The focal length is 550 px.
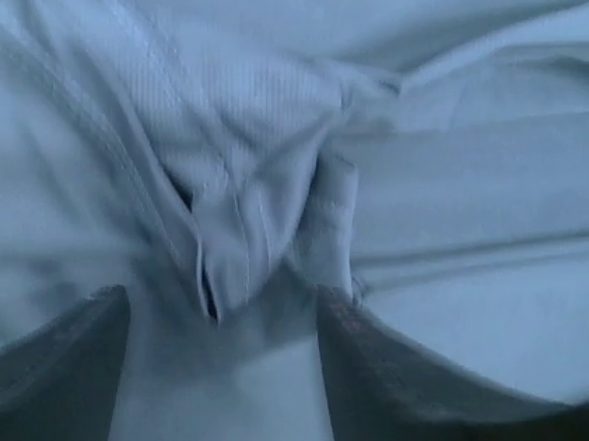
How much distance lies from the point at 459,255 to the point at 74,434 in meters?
0.155

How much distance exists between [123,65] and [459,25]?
4.49 inches

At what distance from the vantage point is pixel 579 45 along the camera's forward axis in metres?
0.208

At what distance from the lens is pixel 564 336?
232mm

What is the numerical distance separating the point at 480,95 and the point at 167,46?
0.367ft

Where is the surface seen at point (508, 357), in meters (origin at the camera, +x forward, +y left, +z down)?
(0.224, -0.085, 0.055)

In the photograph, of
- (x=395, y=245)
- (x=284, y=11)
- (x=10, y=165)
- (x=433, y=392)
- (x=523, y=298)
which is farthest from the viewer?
(x=523, y=298)

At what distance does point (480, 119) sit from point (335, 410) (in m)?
0.128

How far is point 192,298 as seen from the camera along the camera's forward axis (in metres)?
0.176

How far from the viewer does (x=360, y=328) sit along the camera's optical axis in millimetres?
111

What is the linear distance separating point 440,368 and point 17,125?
132mm

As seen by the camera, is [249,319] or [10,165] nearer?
[10,165]

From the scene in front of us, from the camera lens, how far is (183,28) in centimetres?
16.8

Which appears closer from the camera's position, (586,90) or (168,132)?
(168,132)

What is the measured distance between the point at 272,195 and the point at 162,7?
0.216ft

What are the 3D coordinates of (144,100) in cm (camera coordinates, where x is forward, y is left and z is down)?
(16.4, 4.6, -3.7)

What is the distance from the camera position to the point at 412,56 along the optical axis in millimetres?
191

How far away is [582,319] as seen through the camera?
0.234 meters

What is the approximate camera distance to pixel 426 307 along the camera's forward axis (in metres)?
0.209

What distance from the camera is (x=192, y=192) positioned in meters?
0.163

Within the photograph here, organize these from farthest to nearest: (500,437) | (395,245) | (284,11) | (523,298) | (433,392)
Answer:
(523,298) > (395,245) > (284,11) > (433,392) > (500,437)

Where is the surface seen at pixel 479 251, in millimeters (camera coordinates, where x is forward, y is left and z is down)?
(214, -69, 12)

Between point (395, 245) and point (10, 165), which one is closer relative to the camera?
point (10, 165)
